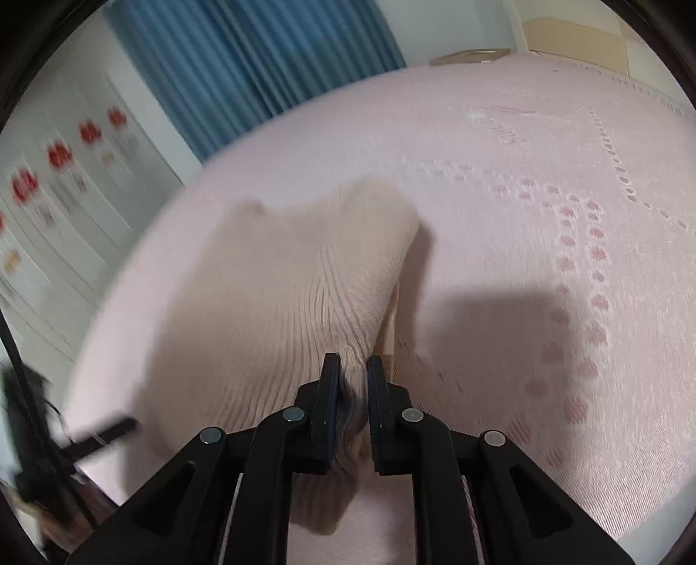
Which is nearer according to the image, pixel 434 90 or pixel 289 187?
pixel 289 187

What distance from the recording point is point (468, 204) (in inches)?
8.68

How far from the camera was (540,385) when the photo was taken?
11.2 centimetres

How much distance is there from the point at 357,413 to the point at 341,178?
31.7cm

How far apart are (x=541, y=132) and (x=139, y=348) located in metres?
0.678

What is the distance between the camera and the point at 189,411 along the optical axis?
0.607 ft

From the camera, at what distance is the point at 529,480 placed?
4.7 centimetres

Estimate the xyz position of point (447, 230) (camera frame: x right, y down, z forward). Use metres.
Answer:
(0.079, -0.055, 0.210)

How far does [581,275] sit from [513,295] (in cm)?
5.7

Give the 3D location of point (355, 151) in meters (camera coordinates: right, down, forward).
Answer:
(0.004, -0.238, 0.400)

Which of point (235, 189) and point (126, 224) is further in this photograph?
point (126, 224)

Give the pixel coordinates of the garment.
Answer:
(283, 296)

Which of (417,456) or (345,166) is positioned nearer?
(417,456)

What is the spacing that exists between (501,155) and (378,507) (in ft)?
1.148

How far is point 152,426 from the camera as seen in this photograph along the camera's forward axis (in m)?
0.191

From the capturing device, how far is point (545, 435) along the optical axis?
3.71 inches

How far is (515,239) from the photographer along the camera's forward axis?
17.6 cm

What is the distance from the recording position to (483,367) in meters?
0.134
